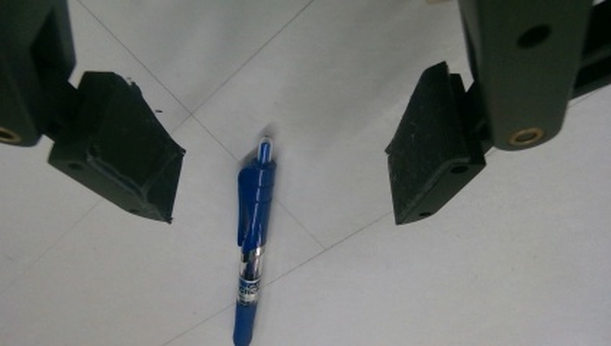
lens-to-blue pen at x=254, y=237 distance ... 15 cm.
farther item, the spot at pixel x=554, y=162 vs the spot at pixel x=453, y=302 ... The spot at pixel x=453, y=302.
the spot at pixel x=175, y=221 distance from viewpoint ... 16 cm.
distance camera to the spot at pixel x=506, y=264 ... 16 cm.
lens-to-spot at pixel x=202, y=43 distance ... 12 cm.
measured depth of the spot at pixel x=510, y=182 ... 14 cm.
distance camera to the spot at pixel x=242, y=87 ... 13 cm.
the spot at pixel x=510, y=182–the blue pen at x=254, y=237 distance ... 12 cm.
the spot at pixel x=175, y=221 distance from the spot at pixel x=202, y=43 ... 9 cm.
